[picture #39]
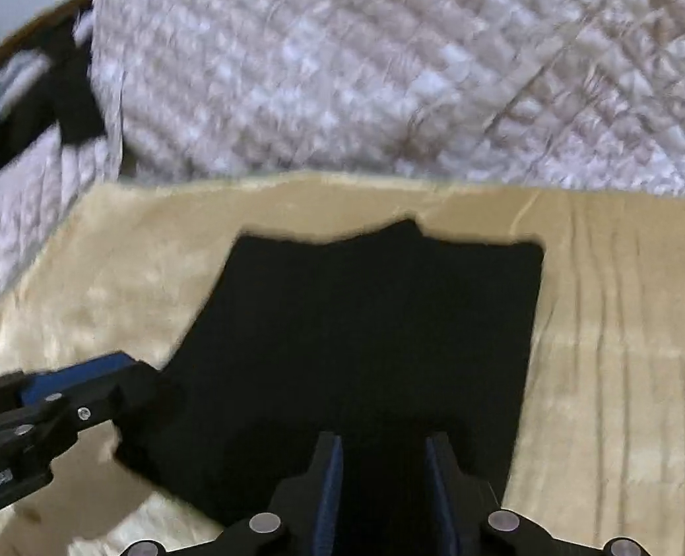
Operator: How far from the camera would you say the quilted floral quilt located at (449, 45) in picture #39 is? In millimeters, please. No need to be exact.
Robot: 322 mm
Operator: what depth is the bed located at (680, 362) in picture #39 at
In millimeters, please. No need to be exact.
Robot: 152 mm
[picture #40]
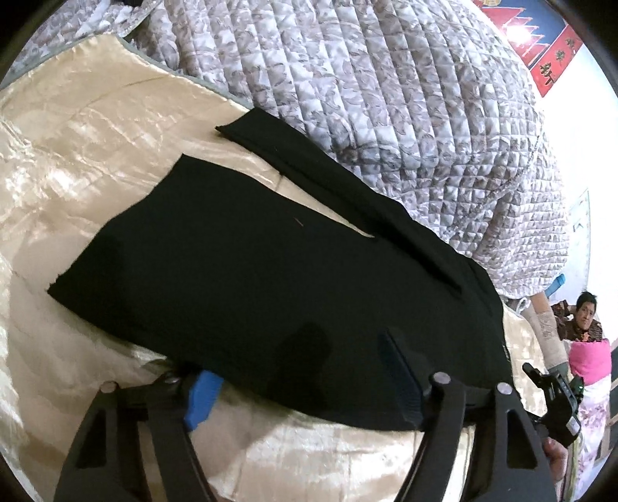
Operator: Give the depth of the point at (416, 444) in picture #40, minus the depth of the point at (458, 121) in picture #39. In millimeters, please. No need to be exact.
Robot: -232 mm
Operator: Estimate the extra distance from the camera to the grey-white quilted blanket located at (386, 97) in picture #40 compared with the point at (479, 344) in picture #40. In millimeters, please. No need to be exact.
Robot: 52 mm
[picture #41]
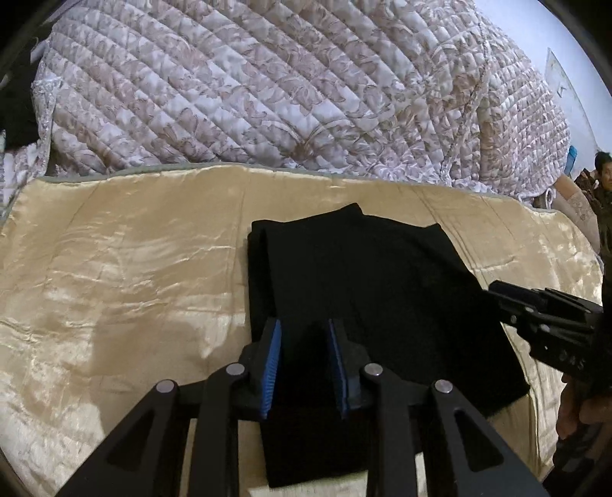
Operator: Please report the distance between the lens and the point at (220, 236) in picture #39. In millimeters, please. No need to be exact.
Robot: 384 mm
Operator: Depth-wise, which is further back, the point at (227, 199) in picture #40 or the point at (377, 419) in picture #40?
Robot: the point at (227, 199) in picture #40
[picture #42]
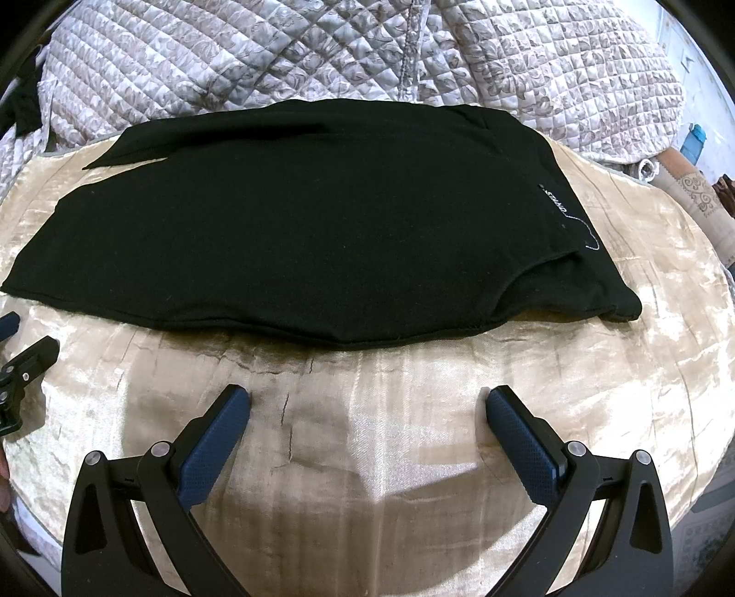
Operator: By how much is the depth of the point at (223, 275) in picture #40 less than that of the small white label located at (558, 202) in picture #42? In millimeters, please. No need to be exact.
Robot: 56 mm
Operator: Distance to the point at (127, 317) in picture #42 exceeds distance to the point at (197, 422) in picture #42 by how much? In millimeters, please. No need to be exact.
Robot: 32 mm
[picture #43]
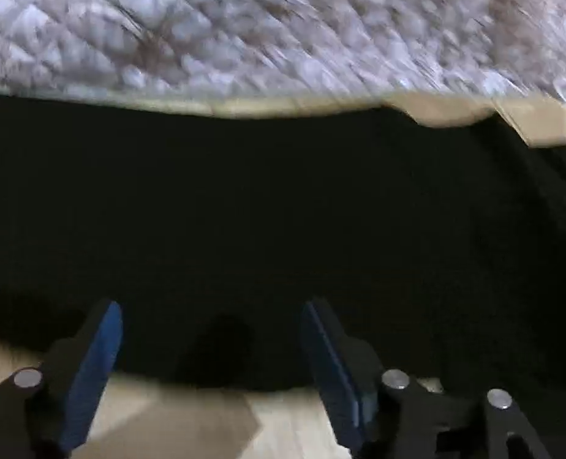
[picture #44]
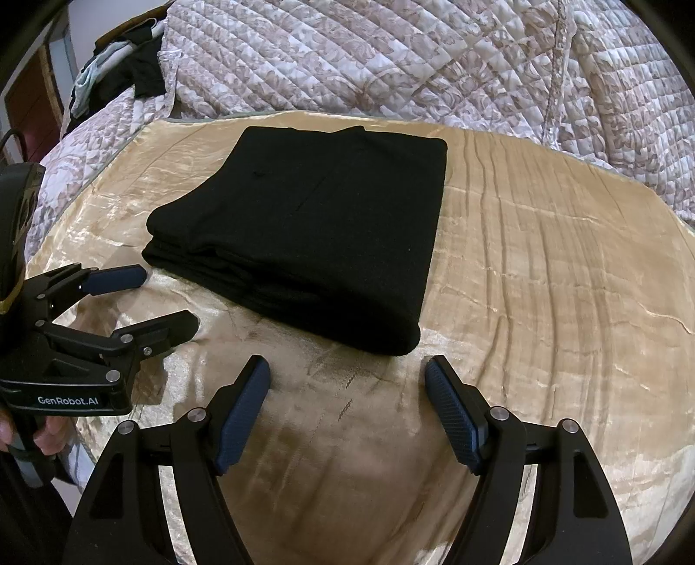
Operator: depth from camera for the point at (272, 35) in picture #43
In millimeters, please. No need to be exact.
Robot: 288 mm
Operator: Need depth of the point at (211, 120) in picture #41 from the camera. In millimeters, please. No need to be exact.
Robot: 265 mm
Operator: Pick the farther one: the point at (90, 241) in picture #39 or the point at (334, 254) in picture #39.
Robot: the point at (90, 241) in picture #39
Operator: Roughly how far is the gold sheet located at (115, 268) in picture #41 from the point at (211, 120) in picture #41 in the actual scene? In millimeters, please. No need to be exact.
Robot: 228 mm
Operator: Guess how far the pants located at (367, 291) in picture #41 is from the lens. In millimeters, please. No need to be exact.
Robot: 154 mm
